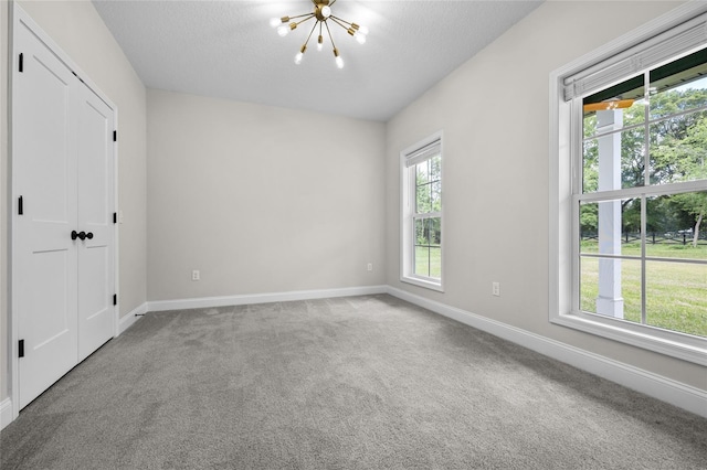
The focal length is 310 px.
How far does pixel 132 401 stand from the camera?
170 cm

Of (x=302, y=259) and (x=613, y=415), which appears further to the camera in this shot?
(x=302, y=259)

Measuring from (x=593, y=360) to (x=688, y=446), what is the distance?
71 centimetres

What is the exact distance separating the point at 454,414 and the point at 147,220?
12.8 ft

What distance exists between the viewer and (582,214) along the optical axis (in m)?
2.26

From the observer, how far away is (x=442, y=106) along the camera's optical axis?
3.55 m

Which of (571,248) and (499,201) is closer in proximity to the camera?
(571,248)

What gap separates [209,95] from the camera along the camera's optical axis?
3.94 meters

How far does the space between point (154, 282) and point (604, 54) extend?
479 cm

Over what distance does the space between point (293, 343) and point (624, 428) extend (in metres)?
2.14

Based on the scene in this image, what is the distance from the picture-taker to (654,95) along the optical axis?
73.7 inches

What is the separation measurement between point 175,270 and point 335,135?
9.47 feet

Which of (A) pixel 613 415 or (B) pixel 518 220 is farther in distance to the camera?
(B) pixel 518 220

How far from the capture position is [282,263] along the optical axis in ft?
14.2

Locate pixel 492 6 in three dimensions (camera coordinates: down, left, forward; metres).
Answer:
(-1.81, -1.09, 2.42)

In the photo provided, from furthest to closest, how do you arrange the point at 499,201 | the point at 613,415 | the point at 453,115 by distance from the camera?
the point at 453,115 > the point at 499,201 > the point at 613,415

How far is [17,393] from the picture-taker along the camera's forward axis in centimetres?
154

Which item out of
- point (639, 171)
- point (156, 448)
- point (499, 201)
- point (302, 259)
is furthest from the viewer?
point (302, 259)

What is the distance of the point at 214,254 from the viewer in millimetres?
4027

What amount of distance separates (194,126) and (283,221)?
5.38 feet

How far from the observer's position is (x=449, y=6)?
2422mm

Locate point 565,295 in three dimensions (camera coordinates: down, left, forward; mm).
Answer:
(447, -1571, 2279)

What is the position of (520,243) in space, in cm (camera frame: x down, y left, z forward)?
(7, -142, 260)
